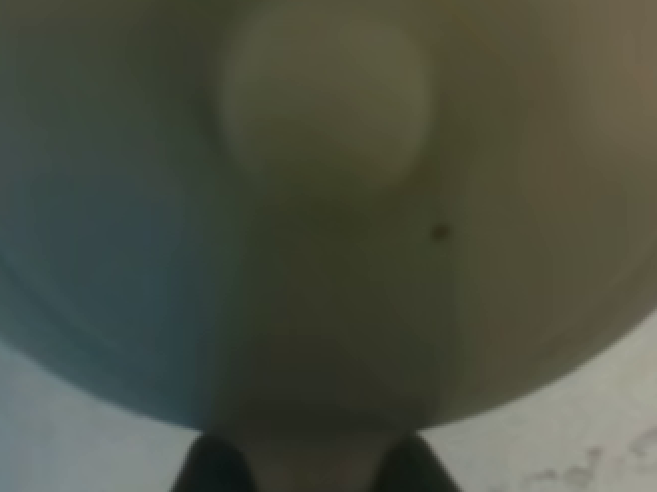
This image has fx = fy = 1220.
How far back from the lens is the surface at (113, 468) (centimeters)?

Its depth is about 21.0 cm.

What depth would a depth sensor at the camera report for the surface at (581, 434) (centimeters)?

Roughly 20.5 cm from the viewpoint.

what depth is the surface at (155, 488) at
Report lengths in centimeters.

Maybe 21.1 cm.

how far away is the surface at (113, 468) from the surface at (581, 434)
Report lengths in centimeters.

Somewhere around 7.8 cm.

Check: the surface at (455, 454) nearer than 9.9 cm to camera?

nope

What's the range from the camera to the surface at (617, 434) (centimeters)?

I'd estimate 20.5 cm.

